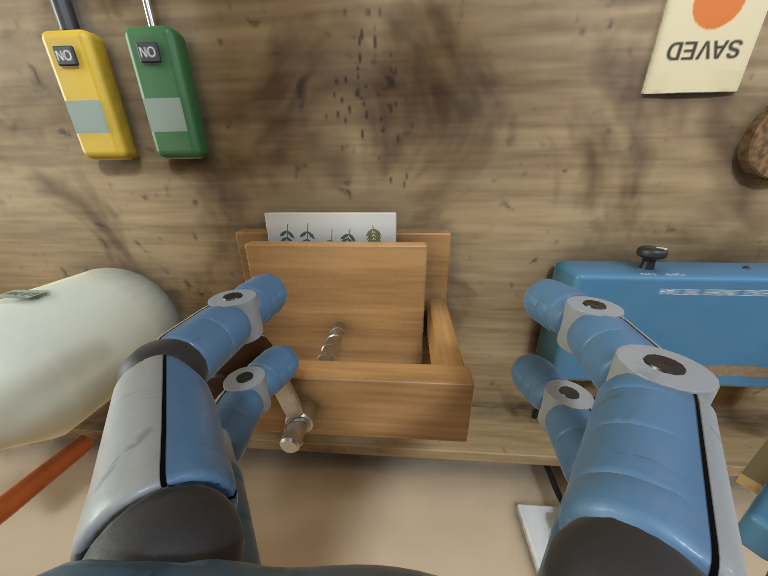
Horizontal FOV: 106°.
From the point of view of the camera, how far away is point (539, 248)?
0.995 feet

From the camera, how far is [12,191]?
32.1 cm

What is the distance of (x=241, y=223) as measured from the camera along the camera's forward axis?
31.6cm

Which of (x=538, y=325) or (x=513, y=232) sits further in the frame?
(x=538, y=325)

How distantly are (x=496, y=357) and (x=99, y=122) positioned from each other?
0.47 m

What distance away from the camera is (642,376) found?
2.47 inches

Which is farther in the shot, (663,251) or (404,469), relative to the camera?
(404,469)

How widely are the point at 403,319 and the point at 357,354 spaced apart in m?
0.07

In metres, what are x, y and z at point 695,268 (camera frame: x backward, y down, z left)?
(-0.271, -0.018, -0.290)

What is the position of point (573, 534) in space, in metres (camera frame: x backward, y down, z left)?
(-0.038, 0.032, -0.025)

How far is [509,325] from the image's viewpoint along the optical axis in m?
0.34

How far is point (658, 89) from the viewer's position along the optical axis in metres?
0.24

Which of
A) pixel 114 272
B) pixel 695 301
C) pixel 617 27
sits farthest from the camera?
pixel 114 272

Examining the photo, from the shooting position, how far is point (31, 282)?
36.4 centimetres

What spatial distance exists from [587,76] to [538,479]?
414mm

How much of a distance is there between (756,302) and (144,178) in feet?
1.96

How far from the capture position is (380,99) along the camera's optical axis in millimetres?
263

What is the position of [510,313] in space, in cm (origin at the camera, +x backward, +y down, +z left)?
(-33.4, 2.9, -14.5)

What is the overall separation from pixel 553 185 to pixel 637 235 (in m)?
0.10

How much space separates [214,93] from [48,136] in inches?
7.36

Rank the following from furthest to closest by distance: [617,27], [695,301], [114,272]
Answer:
[114,272] → [695,301] → [617,27]

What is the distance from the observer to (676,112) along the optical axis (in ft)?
0.82
